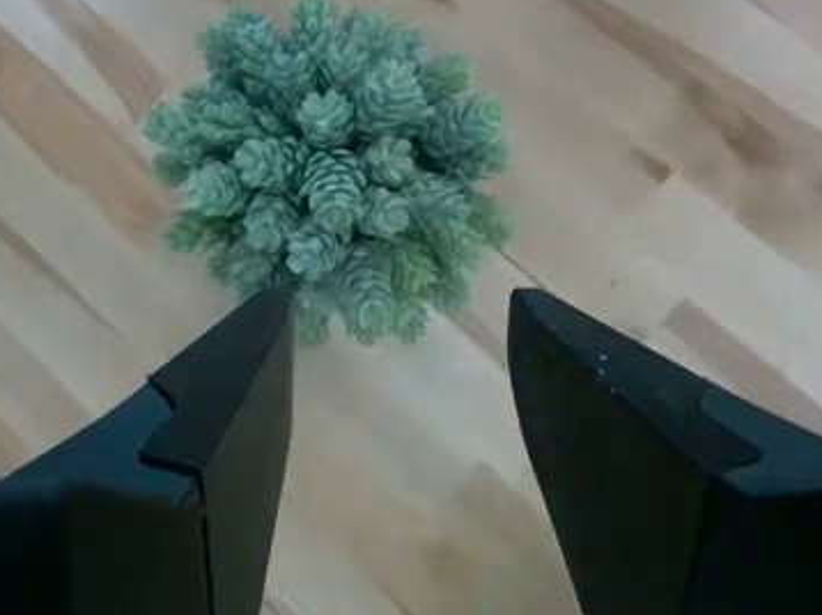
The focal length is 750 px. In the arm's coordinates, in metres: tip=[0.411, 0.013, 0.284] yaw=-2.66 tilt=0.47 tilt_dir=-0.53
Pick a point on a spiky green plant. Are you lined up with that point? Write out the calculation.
Spiky green plant: at (334, 173)
Going straight down, the gripper lands at: (516, 259)
Error right in the image ~ -0.058 m
Error up in the image ~ 0.035 m
Image right, in the arm's axes = (cos(yaw), sin(yaw)) = (cos(-2.66), sin(-2.66)) = (-0.886, -0.463)
Image up, in the arm's axes = (-sin(yaw), cos(yaw)) = (0.463, -0.886)
Move = error right * image right + error up * image up = -0.058 * (-0.886, -0.463) + 0.035 * (0.463, -0.886) = (0.068, -0.004) m
New position = tip + move = (0.411, 0.013) + (0.068, -0.004) = (0.479, 0.009) m
Distance to move = sqrt(0.068**2 + (-0.004)**2) = 0.068 m
Lined up (within 0.02 m)? 0.068 >= 0.02, so no
